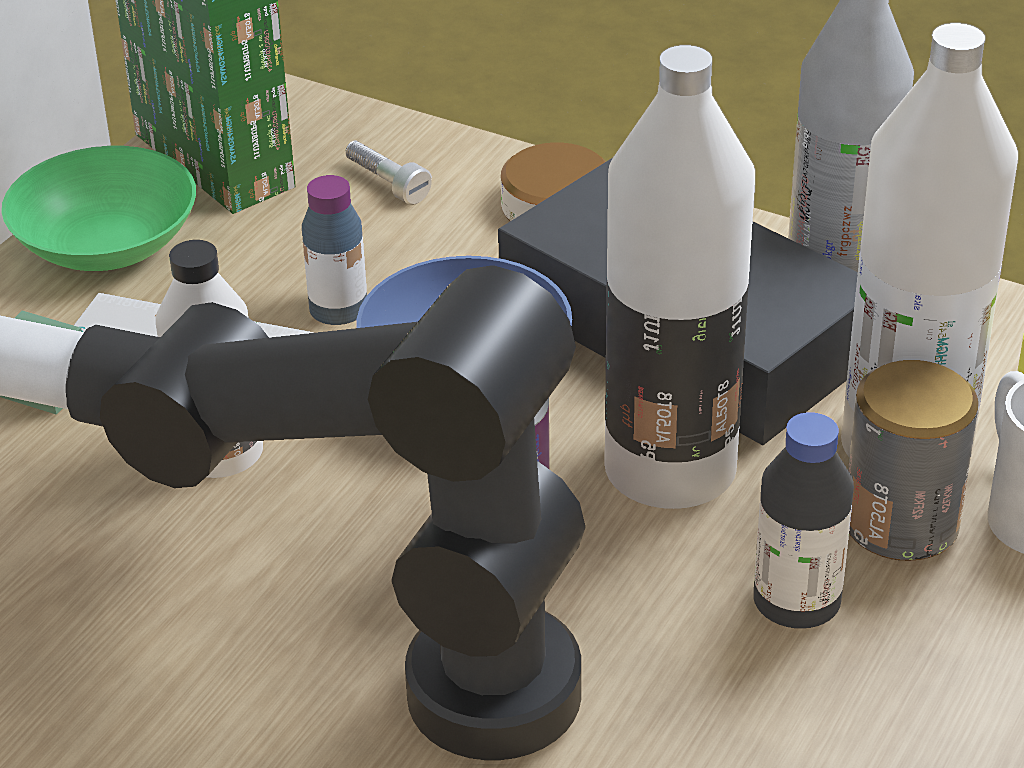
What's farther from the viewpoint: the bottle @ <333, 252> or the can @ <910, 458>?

The bottle.

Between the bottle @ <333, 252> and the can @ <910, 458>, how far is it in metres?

0.45 meters.

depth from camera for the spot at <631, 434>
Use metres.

1.40 meters.

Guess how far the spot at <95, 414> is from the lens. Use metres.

1.32 meters.

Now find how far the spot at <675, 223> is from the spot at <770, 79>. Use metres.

2.21 meters.

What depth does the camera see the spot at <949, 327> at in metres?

1.36 meters.

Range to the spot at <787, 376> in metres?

1.45 meters.

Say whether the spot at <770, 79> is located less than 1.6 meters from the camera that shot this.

No.

